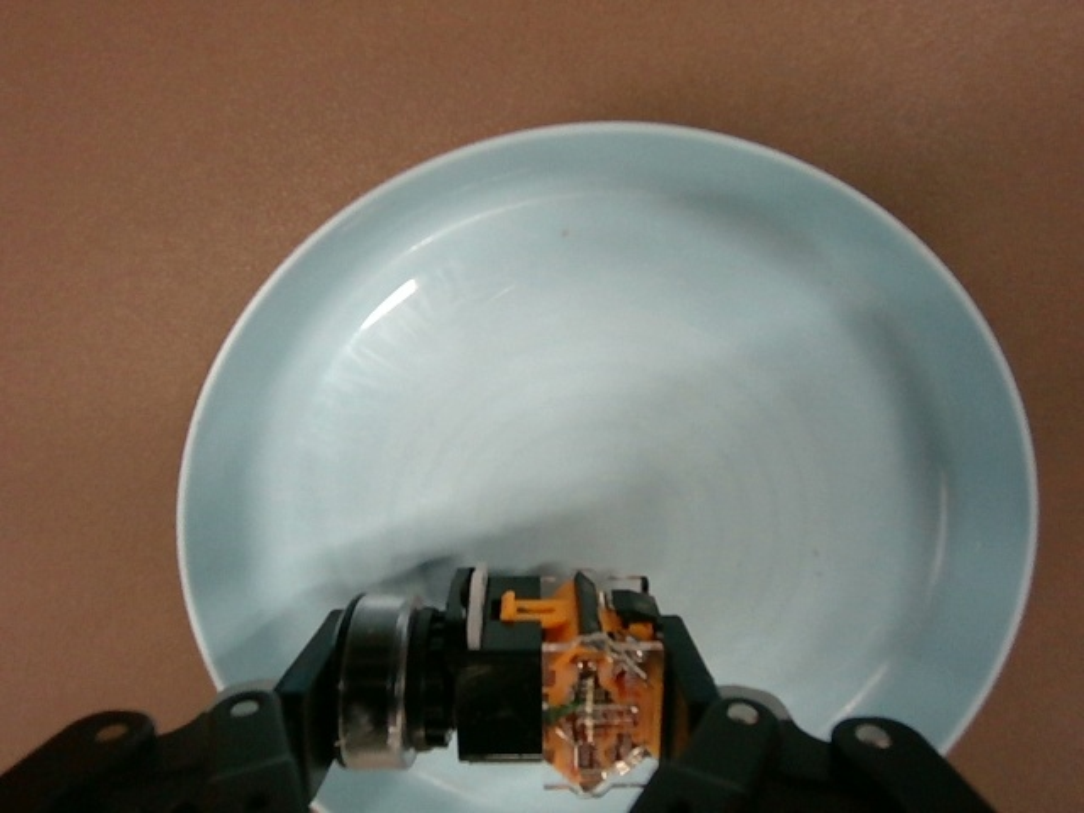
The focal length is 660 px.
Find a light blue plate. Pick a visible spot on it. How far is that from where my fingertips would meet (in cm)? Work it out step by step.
Where the fingertips would meet: at (506, 661), depth ≈ 16.4 cm
Light blue plate: at (634, 348), depth ≈ 14.8 cm
Ahead = object depth - fingertip depth = 14.8 - 16.4 = -1.6 cm
Right of the fingertips ≈ 3.0 cm
Down from the fingertips ≈ -7.7 cm
Total distance = sqrt(ahead^2 + right^2 + down^2) = sqrt((-1.6)^2 + 3.0^2 + (-7.7)^2) = 8.4 cm
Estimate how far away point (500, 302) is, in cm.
14.5
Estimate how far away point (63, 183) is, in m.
0.145
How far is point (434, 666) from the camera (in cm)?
12.8
